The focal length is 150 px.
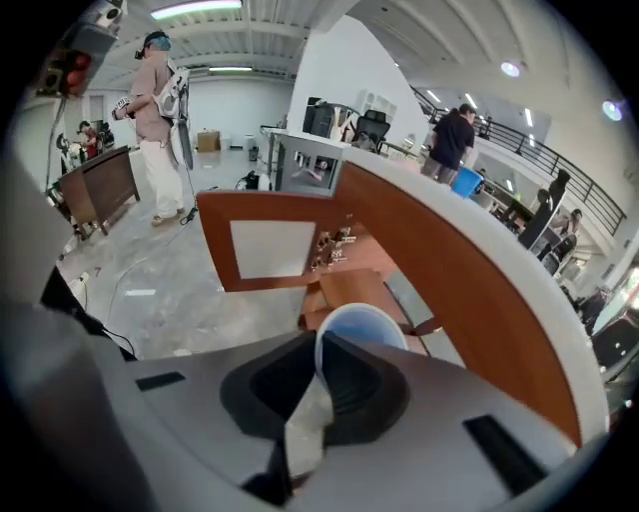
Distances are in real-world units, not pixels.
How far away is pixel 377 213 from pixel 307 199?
0.14m

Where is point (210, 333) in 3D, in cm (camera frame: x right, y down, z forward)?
(-54.5, 37.8, 58.7)

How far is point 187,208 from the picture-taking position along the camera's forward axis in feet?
4.04

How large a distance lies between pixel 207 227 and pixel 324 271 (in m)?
0.33

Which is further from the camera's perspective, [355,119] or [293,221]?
[355,119]

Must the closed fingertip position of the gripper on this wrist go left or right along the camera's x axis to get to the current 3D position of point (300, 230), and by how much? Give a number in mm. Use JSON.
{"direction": "left", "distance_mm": 39}

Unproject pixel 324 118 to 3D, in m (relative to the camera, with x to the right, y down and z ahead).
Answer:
(0.045, -2.080, 1.815)

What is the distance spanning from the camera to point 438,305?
0.11 meters

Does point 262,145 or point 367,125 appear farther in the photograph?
point 262,145

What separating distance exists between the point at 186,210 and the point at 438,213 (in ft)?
6.25

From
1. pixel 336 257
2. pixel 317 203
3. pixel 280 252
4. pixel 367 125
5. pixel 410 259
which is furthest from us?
pixel 367 125

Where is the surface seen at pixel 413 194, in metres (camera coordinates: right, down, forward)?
(0.094, -0.063, 0.134)

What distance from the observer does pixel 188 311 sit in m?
0.62

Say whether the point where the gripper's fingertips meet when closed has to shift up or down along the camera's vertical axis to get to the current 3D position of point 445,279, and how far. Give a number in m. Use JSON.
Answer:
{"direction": "up", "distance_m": 0.033}

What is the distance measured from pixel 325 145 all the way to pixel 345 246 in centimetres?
76.3

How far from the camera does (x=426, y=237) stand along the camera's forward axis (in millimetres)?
124

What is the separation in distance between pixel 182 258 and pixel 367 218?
1.21 metres

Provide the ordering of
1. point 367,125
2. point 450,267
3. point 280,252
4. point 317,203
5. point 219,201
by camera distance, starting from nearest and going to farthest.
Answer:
point 450,267 < point 219,201 < point 317,203 < point 280,252 < point 367,125

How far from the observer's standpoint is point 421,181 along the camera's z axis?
125 mm

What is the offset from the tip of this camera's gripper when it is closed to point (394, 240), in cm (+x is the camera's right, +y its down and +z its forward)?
(8.8, -7.0, 5.2)

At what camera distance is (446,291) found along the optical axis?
0.342 ft

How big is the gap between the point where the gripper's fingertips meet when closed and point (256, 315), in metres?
0.75

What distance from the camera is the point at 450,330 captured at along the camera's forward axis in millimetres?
95

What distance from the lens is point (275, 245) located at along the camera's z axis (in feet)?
1.04

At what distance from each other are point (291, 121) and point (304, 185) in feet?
6.55

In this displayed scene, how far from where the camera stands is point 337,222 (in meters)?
0.33
